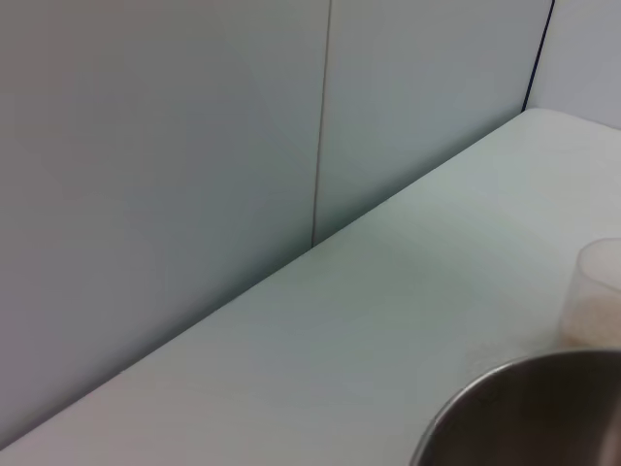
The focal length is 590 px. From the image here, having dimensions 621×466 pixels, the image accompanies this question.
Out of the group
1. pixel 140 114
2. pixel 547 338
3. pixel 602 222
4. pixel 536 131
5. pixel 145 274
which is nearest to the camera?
pixel 140 114

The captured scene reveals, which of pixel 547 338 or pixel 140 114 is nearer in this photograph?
pixel 140 114

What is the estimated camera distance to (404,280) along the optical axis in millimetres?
457

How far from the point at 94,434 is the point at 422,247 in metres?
0.288

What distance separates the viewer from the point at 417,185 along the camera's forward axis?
575 millimetres

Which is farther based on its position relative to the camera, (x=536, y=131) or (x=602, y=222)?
(x=536, y=131)

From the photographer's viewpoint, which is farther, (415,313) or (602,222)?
(602,222)

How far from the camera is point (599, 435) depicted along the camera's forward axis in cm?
28.5

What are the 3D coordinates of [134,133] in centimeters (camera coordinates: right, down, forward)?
(-8.9, -5.3, 31.1)

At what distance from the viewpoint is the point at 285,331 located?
0.406 metres

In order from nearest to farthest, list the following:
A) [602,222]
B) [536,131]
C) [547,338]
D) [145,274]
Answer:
[145,274], [547,338], [602,222], [536,131]

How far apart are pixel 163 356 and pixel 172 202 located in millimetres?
103

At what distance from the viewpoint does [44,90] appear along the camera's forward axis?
0.264 m

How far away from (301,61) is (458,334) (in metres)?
0.214

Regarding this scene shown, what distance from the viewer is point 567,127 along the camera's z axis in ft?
2.302

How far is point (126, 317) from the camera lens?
36.6 centimetres

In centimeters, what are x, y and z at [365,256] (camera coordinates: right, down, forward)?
(5.0, 1.8, 47.9)

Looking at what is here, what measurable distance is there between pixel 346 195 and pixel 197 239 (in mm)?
169

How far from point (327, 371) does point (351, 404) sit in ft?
0.094

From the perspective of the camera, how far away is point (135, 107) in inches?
11.99

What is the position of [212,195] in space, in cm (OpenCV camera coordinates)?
(-5.8, -2.5, 37.8)

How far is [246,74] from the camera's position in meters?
0.355

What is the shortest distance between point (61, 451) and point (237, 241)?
0.558 feet
